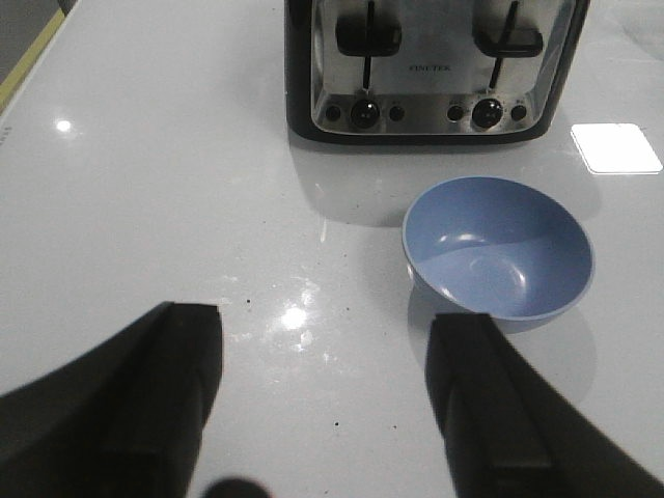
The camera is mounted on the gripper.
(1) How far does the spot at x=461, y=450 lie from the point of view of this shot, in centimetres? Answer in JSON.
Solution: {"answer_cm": 8.6}
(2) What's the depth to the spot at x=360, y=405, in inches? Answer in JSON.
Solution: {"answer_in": 13.6}
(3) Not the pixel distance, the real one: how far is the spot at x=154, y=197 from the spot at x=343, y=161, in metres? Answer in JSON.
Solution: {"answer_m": 0.184}
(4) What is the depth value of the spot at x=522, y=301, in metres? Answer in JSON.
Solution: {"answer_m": 0.393}
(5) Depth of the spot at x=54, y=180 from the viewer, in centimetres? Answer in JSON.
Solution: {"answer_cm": 49.0}
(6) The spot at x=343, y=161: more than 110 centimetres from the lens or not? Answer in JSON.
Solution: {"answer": false}
